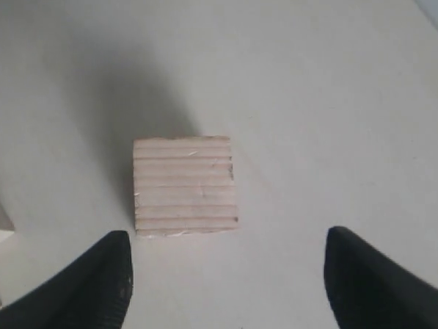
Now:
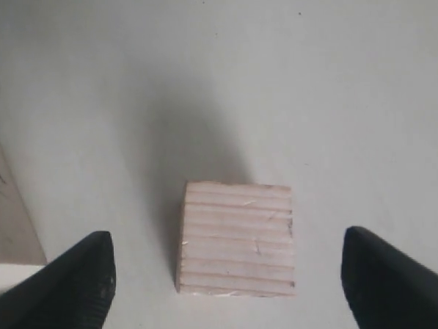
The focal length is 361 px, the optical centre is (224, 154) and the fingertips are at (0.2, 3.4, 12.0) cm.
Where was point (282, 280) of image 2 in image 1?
[227, 217]
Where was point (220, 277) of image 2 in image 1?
[172, 220]
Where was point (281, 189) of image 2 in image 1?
[221, 139]
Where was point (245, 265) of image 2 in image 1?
[193, 207]
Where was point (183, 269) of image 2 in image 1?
[137, 216]
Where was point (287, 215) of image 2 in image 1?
[227, 161]
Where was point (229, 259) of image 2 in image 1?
[178, 204]
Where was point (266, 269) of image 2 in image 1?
[212, 209]
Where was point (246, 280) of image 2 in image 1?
[195, 220]
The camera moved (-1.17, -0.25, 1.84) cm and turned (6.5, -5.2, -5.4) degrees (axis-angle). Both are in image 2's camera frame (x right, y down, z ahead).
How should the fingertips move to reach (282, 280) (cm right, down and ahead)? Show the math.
Match in image 1: (227, 217)
Lens distortion: small
Corrected for the turn = (227, 217) rotated by (-6.5, 5.2, 5.4) degrees = (252, 262)
Shift in x = 252 - 282 = -30 px
Pixels from centre = 252 - 224 = 28 px
Depth = (focal length * move right - pixels from centre * move ahead) / shift = (361 * (-1.17) - 28 * 1.84) / (-30) = (-422.37 - 51.52) / (-30) = -473.89 / (-30) = 15.8 cm
Right of the camera = (x - centre x) * depth / focal length = (282 - 224) * 15.8 / 361 = 2.5 cm
Down from the camera = (y - centre y) * depth / focal length = (280 - 154) * 15.8 / 361 = 5.5 cm
Offset = (right, down, depth) - fingertips = (2.5, 5.5, 15.8) - (0.2, 3.4, 12.0) = (2.3, 2.1, 3.8) cm
Between the fingers? no
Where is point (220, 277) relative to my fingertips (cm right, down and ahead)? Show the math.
Match in image 1: (172, 220)
Lens distortion: small
Corrected for the turn = (172, 220) rotated by (-6.5, 5.2, 5.4) degrees = (196, 259)
Shift in x = 196 - 220 = -24 px
Pixels from centre = 196 - 224 = -28 px
Depth = (focal length * move right - pixels from centre * move ahead) / shift = (361 * (-1.17) - (-28) * 1.84) / (-24) = (-422.37 - (-51.52)) / (-24) = -370.85 / (-24) = 15.5 cm
Right of the camera = (x - centre x) * depth / focal length = (220 - 224) * 15.5 / 361 = -0.2 cm
Down from the camera = (y - centre y) * depth / focal length = (277 - 154) * 15.5 / 361 = 5.3 cm
Offset = (right, down, depth) - fingertips = (-0.2, 5.3, 15.5) - (0.2, 3.4, 12.0) = (-0.4, 1.9, 3.5) cm
Between the fingers? no
